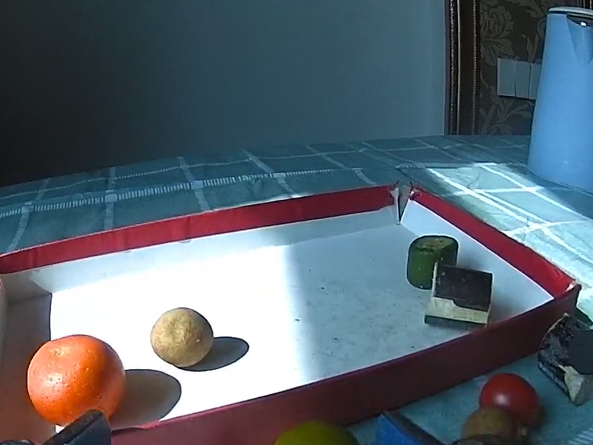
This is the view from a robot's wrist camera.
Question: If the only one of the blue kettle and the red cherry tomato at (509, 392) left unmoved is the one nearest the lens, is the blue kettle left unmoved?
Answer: No.

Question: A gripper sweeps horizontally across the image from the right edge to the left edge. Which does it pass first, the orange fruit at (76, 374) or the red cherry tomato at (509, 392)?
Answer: The red cherry tomato.

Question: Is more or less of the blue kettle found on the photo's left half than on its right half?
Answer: Less.

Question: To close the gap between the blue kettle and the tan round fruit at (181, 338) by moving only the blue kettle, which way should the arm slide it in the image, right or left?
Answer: Left.

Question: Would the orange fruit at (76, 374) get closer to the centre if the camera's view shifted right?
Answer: No.

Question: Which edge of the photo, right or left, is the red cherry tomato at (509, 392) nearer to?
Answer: Right.

